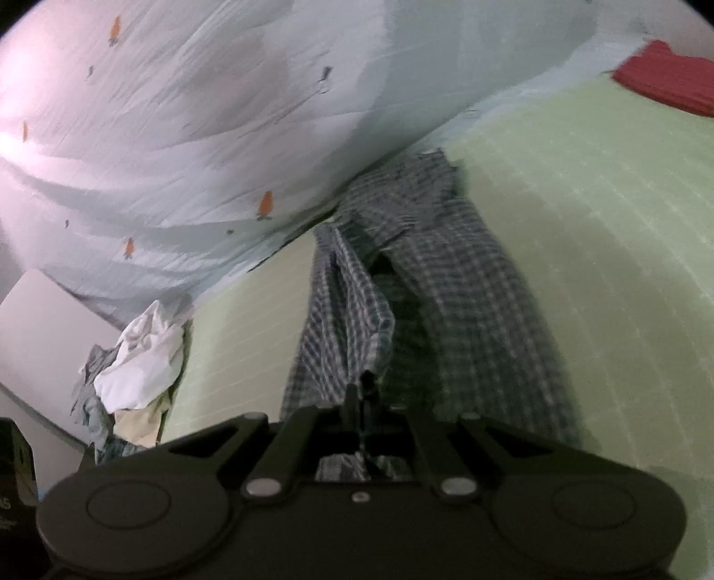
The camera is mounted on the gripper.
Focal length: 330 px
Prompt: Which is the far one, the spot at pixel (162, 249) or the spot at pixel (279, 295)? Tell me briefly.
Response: The spot at pixel (162, 249), it's more distant.

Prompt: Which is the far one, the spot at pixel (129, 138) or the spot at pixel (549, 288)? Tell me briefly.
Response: The spot at pixel (129, 138), it's more distant.

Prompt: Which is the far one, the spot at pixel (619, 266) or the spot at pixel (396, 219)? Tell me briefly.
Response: The spot at pixel (396, 219), it's more distant.

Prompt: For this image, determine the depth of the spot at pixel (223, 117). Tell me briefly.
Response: I'd say 19.5 inches.

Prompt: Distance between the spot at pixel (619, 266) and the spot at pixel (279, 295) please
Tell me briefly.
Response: That's roughly 19.5 inches.

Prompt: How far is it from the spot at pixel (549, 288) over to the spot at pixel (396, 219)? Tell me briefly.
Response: About 8.0 inches, straight-line.

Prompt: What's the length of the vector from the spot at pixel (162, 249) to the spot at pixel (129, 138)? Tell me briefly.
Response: Best guess: 11.7 inches.

